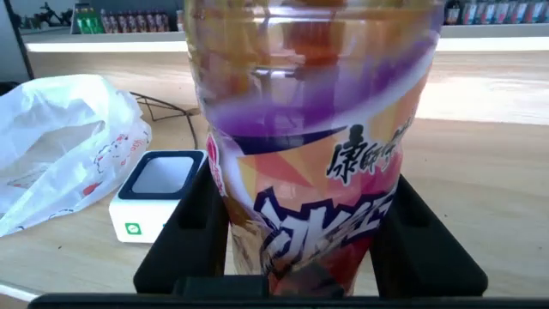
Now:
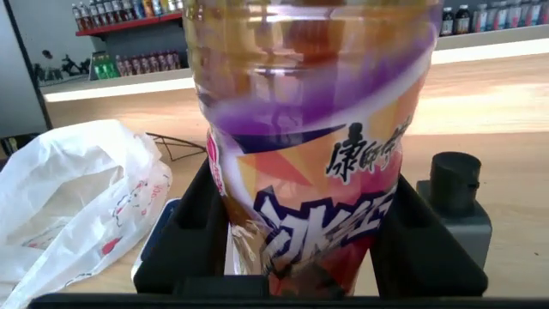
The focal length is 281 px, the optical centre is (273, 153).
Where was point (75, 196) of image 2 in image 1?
[56, 145]
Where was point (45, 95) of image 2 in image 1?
[27, 45]
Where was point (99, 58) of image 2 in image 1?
[82, 11]
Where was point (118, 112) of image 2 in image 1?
[102, 68]
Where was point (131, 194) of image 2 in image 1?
[112, 145]
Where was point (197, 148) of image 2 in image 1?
[179, 111]
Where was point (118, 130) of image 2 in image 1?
[102, 87]
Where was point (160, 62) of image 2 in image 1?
[148, 22]
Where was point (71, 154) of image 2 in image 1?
[54, 105]
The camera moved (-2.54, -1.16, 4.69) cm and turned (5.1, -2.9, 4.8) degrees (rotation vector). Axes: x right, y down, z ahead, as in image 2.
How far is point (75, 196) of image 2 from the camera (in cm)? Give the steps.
Same point in image 1: (56, 145)
Lens distortion: small
Without the rotation = (56, 145) rotated by (-5.1, 2.9, -4.8) degrees = (78, 187)
Parallax in y = 187 - 196 = -9 px, too small to triangulate
Depth by eye ≈ 51.3 cm
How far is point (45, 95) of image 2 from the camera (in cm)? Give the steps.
Same point in image 1: (27, 45)
Lens distortion: small
Without the rotation = (27, 45) rotated by (-5.1, 2.9, -4.8) degrees = (50, 95)
Parallax in x = 50 - 45 = 5 px, too small to triangulate
Depth by eye ≈ 63.3 cm
